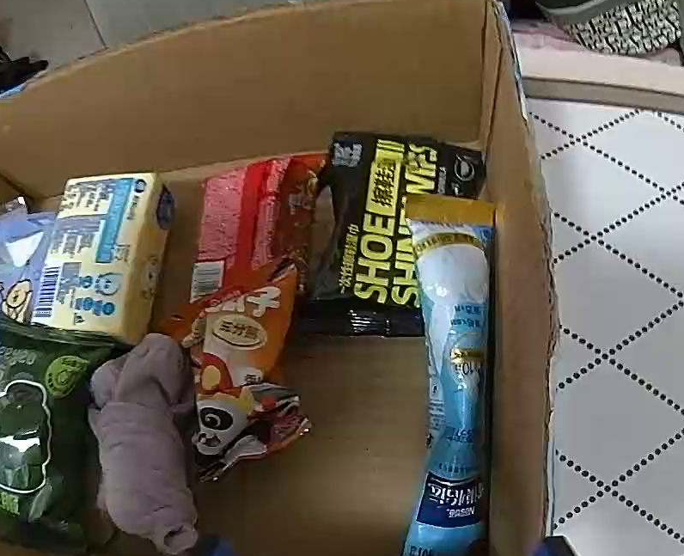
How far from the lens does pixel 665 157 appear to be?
277mm

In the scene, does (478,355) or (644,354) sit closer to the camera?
(478,355)

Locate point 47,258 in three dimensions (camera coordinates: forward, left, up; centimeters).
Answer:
(26.9, 16.5, 2.0)

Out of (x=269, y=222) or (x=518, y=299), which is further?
(x=269, y=222)

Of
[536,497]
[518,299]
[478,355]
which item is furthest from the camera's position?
[478,355]

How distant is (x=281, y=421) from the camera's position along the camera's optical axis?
215mm

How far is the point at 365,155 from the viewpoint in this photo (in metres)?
0.278

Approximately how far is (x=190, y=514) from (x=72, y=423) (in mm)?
83

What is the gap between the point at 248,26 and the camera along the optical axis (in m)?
0.228

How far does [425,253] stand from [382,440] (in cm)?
9.1

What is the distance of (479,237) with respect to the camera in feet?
0.738

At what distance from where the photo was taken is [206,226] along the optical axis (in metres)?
0.276

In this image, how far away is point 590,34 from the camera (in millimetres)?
751

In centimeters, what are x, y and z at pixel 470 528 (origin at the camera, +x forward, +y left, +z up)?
(19.9, -5.4, -10.3)

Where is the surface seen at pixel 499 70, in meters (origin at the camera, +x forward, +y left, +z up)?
(0.200, -0.061, 0.088)

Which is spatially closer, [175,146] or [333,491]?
[333,491]

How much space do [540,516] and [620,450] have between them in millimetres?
131

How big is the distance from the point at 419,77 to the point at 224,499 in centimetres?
23.3

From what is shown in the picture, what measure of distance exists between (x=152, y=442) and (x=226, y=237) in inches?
4.26

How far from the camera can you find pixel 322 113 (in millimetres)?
283

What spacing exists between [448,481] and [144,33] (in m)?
0.758

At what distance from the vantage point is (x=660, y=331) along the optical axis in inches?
9.51

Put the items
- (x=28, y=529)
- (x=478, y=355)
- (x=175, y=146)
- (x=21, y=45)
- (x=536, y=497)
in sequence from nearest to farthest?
(x=536, y=497), (x=478, y=355), (x=28, y=529), (x=175, y=146), (x=21, y=45)
